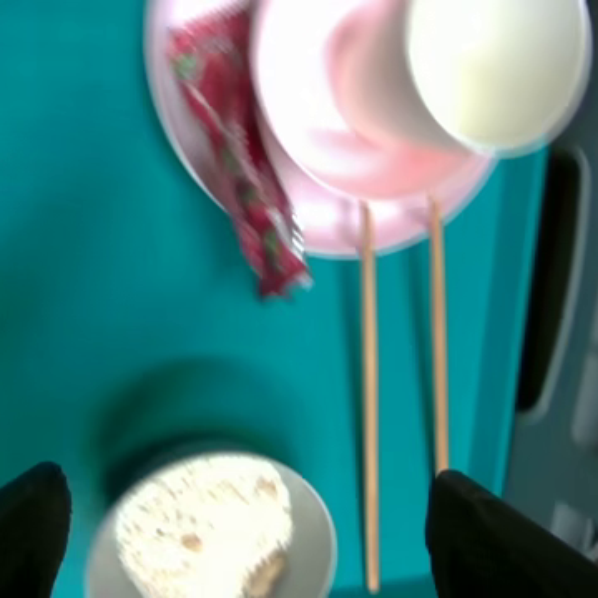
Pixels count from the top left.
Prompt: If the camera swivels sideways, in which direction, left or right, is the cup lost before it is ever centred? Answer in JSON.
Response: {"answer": "left"}

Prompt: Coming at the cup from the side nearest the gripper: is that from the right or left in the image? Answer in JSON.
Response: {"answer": "left"}

